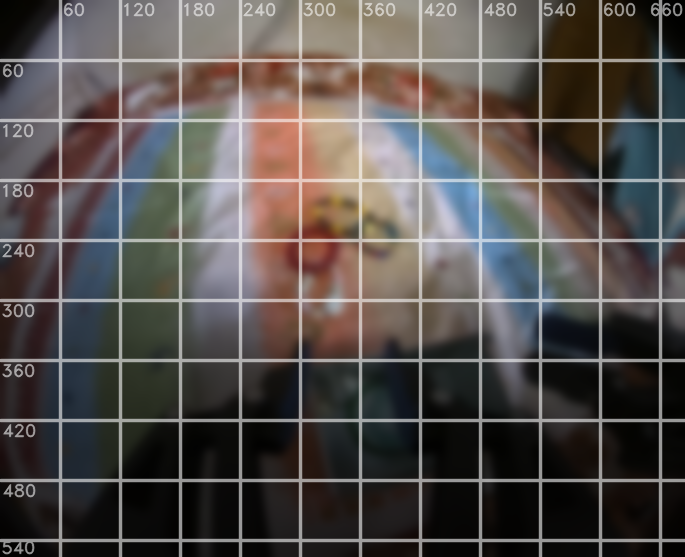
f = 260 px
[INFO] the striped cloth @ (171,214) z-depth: 291 mm
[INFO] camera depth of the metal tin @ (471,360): 193 mm
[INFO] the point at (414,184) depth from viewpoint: 417 mm
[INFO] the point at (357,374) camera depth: 204 mm
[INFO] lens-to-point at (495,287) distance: 316 mm
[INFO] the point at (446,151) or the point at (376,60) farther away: the point at (376,60)
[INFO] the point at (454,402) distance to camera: 71 mm
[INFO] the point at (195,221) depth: 291 mm
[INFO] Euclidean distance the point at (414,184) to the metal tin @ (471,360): 323 mm
